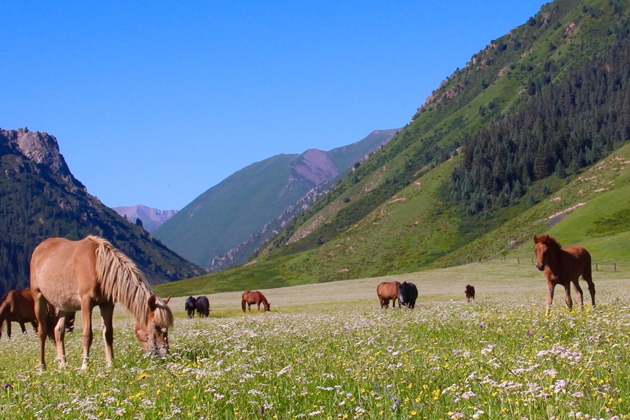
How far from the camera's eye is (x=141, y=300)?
15.5 m

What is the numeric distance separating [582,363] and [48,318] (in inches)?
634

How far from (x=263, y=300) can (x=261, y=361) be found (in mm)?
46379

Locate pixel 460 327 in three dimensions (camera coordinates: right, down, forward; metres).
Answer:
(3.81, 3.08, 17.29)

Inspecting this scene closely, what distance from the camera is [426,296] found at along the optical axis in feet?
198

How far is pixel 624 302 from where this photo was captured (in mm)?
22644

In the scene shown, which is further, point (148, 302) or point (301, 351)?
point (148, 302)

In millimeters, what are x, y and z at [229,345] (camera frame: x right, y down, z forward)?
(-1772, 2845, 14050)

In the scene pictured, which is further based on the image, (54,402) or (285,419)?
(54,402)

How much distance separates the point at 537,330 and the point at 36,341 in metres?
20.6

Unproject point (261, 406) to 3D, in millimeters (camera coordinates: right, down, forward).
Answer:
(-655, 2435, 8279)

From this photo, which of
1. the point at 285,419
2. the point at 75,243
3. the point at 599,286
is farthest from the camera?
the point at 599,286

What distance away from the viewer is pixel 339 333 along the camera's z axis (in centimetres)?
1625

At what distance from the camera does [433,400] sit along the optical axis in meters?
7.88

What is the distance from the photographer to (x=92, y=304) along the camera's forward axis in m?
16.9

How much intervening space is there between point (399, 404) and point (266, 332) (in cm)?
1013

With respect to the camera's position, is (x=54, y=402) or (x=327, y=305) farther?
(x=327, y=305)

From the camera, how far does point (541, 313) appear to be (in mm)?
20129

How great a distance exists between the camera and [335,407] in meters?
8.03

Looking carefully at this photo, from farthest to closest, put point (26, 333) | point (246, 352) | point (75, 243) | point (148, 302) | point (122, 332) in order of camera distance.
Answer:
1. point (26, 333)
2. point (122, 332)
3. point (75, 243)
4. point (148, 302)
5. point (246, 352)

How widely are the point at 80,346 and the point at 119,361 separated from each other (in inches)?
464

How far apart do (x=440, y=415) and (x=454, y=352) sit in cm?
396

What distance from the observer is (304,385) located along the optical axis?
9124mm
